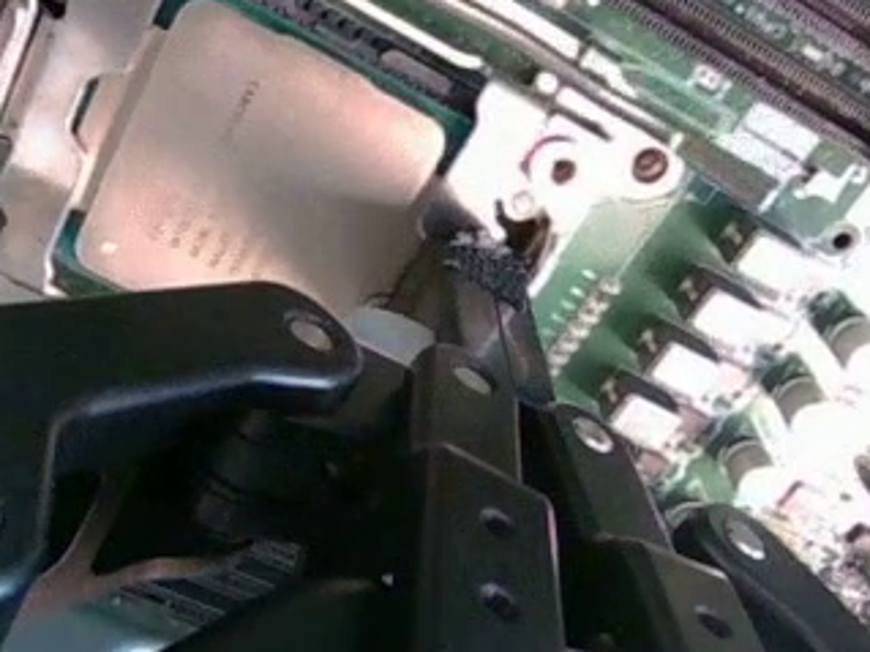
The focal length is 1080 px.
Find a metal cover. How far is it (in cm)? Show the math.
Position in the image: (257, 162)
Endpoints: (109, 126), (415, 217)
Span in the image = sqrt((415 - 109)^2 + (217 - 126)^2) = 319 px
Actual span ≈ 4.2 cm
Distance from the camera = focal length * actual span / span in the image = 1080 * 4.2 / 319 = 14.2 cm
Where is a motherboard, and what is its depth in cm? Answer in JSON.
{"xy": [827, 45], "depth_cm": 14.1}
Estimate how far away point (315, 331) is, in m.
0.113
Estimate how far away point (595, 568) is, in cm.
10.3
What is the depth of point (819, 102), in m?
0.145
